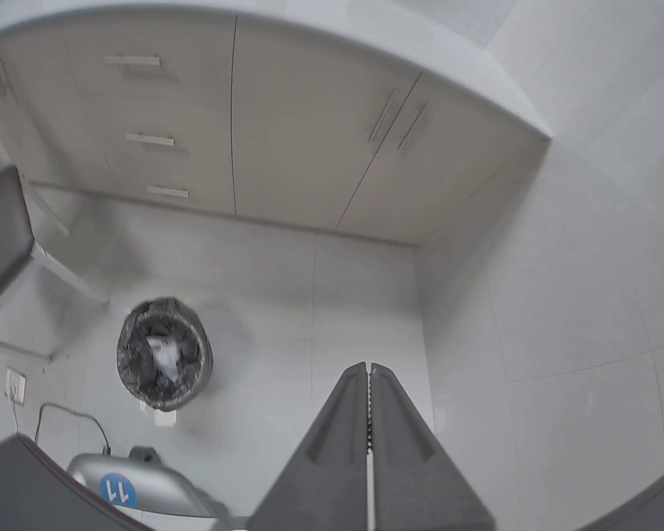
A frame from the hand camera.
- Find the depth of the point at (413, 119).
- 0.505 m, roughly.
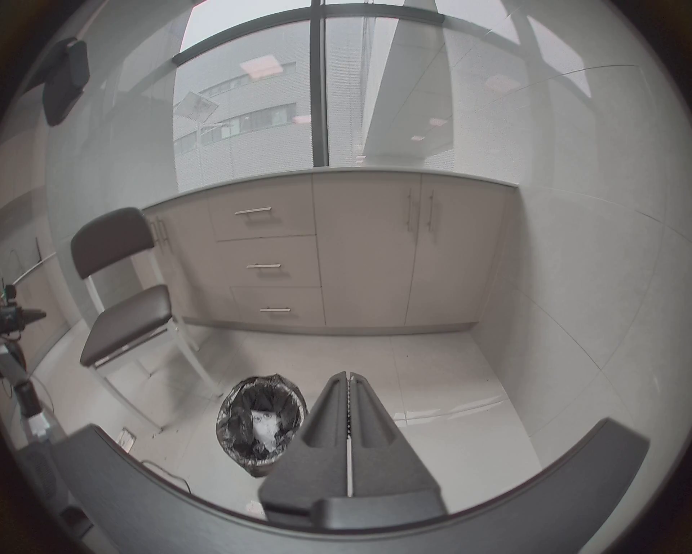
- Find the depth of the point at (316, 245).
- 0.697 m, roughly.
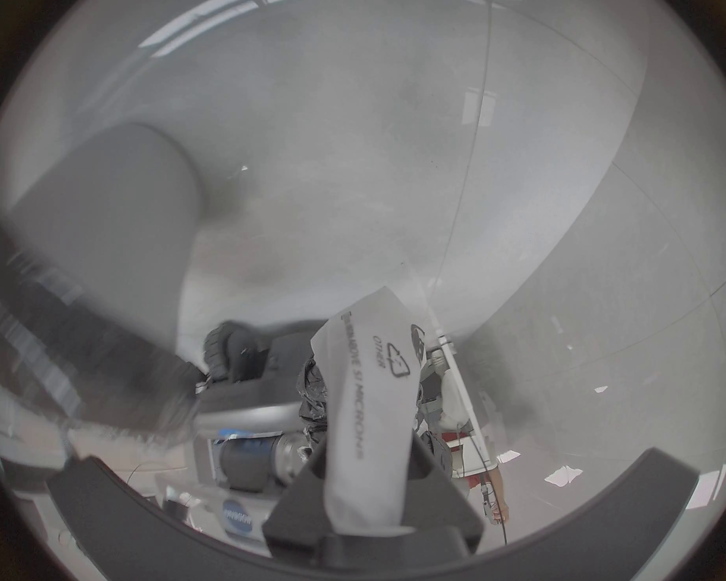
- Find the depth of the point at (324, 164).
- 0.209 m, roughly.
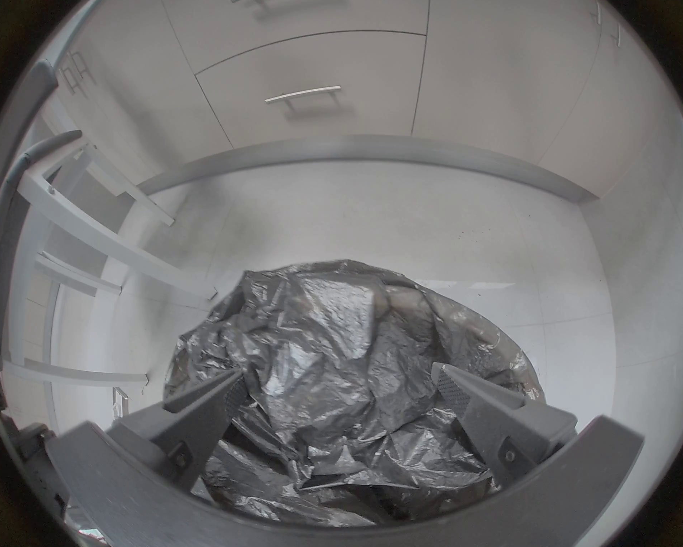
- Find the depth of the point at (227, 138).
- 0.375 m, roughly.
